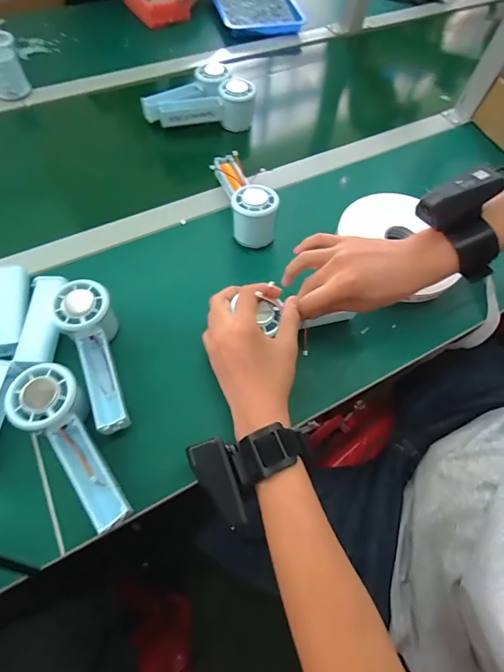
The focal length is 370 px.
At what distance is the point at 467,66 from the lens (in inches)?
40.12

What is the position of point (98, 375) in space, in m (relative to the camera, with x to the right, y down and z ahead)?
(-0.156, 0.038, 0.371)

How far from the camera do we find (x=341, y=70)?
898 mm

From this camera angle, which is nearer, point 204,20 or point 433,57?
point 204,20

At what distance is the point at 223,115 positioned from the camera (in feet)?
1.840

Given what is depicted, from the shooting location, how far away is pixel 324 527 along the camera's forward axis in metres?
0.301

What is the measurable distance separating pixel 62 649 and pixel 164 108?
69.5 cm

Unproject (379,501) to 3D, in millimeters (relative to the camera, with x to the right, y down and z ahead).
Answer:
(150, 193, 467)

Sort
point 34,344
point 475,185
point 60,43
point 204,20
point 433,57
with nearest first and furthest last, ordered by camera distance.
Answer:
1. point 475,185
2. point 34,344
3. point 60,43
4. point 204,20
5. point 433,57

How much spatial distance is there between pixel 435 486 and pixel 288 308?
237mm

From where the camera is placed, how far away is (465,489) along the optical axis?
37.5 cm

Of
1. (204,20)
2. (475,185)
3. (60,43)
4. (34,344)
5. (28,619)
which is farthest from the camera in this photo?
(204,20)

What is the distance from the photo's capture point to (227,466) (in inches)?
12.24

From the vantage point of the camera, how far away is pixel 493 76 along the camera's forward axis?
58.3cm

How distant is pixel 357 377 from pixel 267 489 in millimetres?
180

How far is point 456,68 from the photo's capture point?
1.022 metres

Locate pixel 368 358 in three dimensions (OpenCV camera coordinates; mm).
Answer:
(132, 24, 436)

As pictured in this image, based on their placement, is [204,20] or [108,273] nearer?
[108,273]

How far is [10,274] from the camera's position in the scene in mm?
397

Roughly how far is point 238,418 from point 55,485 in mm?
184

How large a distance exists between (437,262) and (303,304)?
0.426 ft

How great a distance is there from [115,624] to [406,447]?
0.415 m

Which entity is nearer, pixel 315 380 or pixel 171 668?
pixel 315 380
